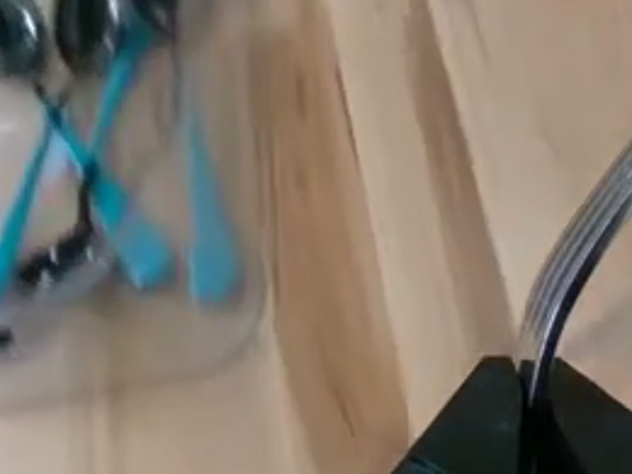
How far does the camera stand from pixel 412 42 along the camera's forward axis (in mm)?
345

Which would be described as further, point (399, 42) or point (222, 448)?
point (399, 42)

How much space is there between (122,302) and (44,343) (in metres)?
0.036

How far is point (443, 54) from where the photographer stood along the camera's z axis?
33.7cm

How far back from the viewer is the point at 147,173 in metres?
0.363

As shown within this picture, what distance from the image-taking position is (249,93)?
0.363m

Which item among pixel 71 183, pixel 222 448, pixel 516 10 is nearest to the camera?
pixel 222 448

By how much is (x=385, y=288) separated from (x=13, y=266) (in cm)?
16.5

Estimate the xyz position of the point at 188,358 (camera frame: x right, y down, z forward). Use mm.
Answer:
(-48, 47, 317)

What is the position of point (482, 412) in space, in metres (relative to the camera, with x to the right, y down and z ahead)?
(0.018, 0.019, 0.083)

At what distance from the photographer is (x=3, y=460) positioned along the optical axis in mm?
327

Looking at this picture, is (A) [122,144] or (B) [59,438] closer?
(B) [59,438]

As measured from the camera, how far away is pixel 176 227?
0.345 metres

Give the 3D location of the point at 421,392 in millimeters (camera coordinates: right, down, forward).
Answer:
(38, 56, 279)

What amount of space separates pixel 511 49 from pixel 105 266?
19.0 cm

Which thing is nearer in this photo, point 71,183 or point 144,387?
point 144,387

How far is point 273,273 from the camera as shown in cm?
32.0

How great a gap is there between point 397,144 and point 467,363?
0.324ft

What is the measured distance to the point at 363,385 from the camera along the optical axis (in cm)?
28.8

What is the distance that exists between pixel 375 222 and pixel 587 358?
9.9 cm

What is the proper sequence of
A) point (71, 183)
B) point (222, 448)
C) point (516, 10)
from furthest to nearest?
1. point (71, 183)
2. point (516, 10)
3. point (222, 448)

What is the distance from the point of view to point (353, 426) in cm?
28.3

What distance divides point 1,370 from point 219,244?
103 millimetres
